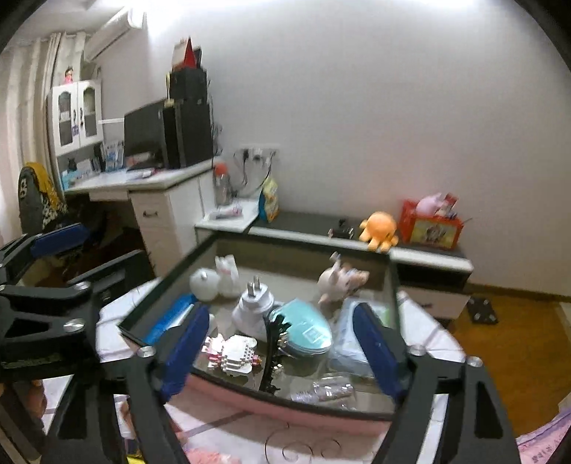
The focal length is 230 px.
Where along the depth axis is pixel (436,203), counting from the camera?
A) 1.361 m
B) 0.949 m
B) 0.949 m
Which lies at the greater depth: pixel (400,356) or pixel (199,150)?
A) pixel (400,356)
B) pixel (199,150)
B) pixel (199,150)
Give the depth of pixel (101,129) relative to the camera.
A) 1.506 m
B) 0.749 m
A) 1.506 m
What's the depth to pixel (249,280)?
A) 0.711 m
B) 0.070 m
C) 0.328 m
D) 0.151 m
C) 0.328 m
